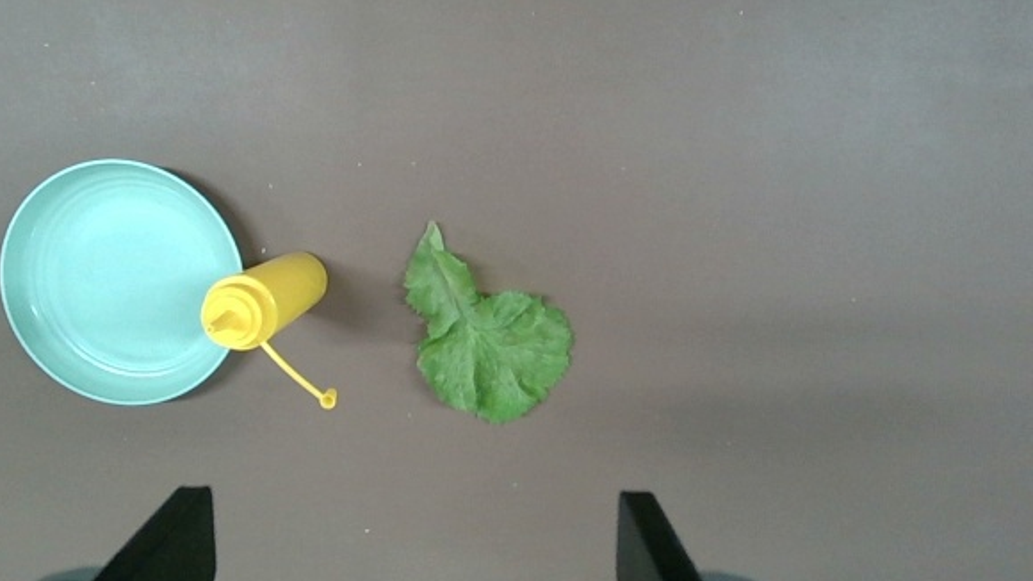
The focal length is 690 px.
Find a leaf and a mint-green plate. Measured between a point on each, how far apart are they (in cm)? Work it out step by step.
Leaf: pixel (492, 359), depth ≈ 55.8 cm
Mint-green plate: pixel (113, 253), depth ≈ 56.1 cm
Difference across the image ≈ 32.2 cm
Depth difference = 56.1 - 55.8 = 0.3 cm
Distance = √(difference across the image² + depth difference²) = √(32.2² + 0.3²) = 32.2 cm
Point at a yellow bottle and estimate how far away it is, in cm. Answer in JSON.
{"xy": [252, 305], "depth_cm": 41.5}
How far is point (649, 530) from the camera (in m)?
0.129
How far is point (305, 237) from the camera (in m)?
0.560
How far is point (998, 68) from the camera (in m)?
0.522
